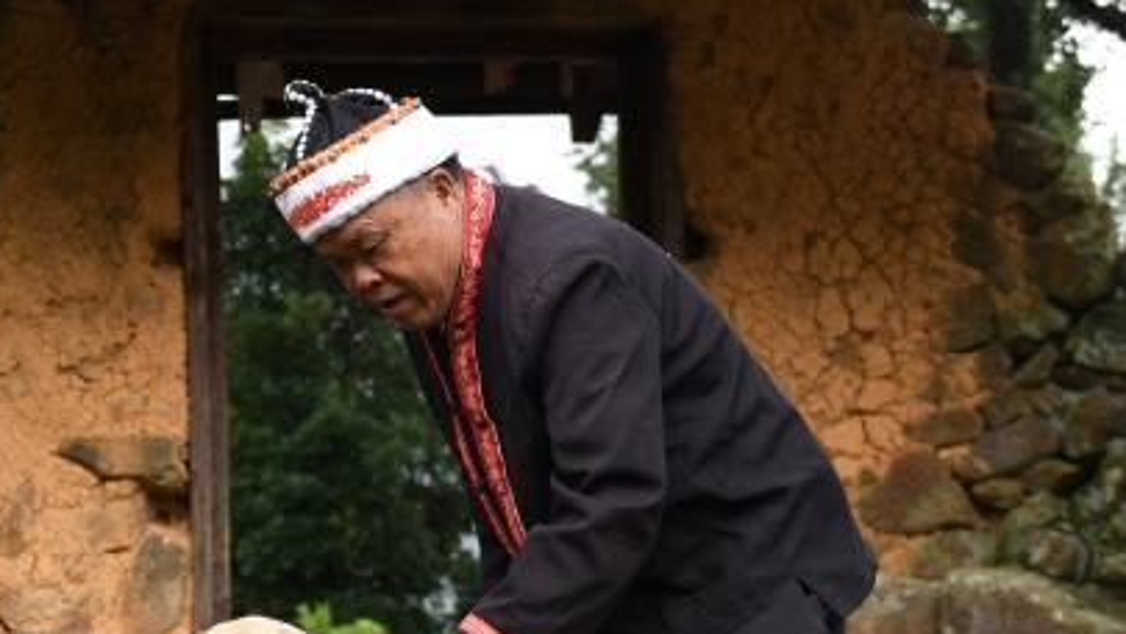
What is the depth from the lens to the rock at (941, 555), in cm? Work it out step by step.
Edge pixels: (899, 573), (996, 553)
Real size across the view ≈ 28.6 cm
Apparent size = √((996 - 899)² + (573 - 553)²) = 99 px
Focal length ≈ 2330 px
Depth = focal length · real size / apparent size = 2330 · 28.6 / 99 = 673.1 cm
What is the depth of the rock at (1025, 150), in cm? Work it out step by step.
Edge pixels: (988, 155), (1072, 156)
Real size across the view ≈ 24.5 cm
Apparent size = √((1072 - 988)² + (156 - 155)²) = 84 px
Depth = focal length · real size / apparent size = 2330 · 24.5 / 84 = 679.6 cm
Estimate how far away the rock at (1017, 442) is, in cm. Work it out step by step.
Edge pixels: (960, 471), (1060, 426)
Real size across the view ≈ 31.5 cm
Apparent size = √((1060 - 960)² + (471 - 426)²) = 110 px
Depth = focal length · real size / apparent size = 2330 · 31.5 / 110 = 667.2 cm
